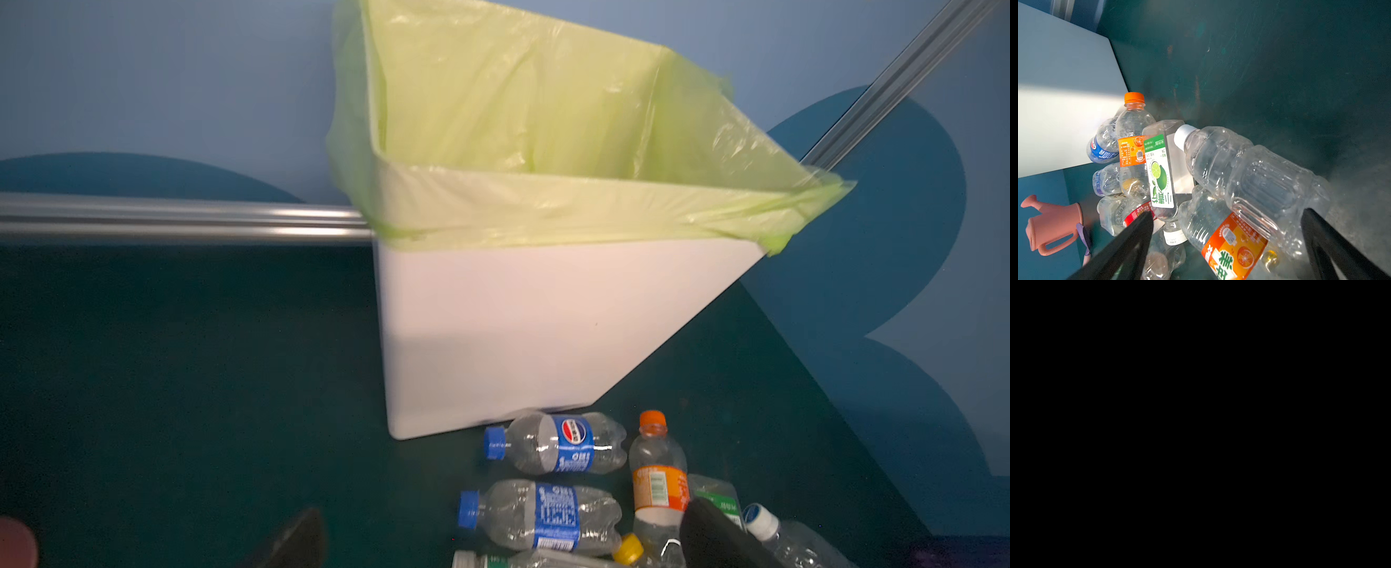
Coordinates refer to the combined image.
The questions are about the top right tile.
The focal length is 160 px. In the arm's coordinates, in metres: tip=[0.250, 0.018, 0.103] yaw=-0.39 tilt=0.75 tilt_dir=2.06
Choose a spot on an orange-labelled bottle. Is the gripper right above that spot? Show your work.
Orange-labelled bottle: pixel (1229, 247)
Going straight down, the gripper lands at: (1243, 199)
Gap right in the picture ≈ -0.016 m
Gap up in the picture ≈ -0.045 m
Picture right, in the arm's axes = (cos(yaw), sin(yaw)) = (cos(-0.39), sin(-0.39)) = (0.925, -0.380)
Picture up, in the arm's axes = (-sin(yaw), cos(yaw)) = (0.380, 0.925)
Move = gap right × picture right + gap up × picture up = -0.016 × (0.925, -0.380) + (-0.045) × (0.380, 0.925) = (-0.032, -0.036) m
Goal = tip + move = (0.250, 0.018) + (-0.032, -0.036) = (0.218, -0.018) m
Length of the move = √((-0.032)² + (-0.036)²) = 0.048 m
Lined up (within 0.02 m)? 0.048 ≥ 0.02, so no
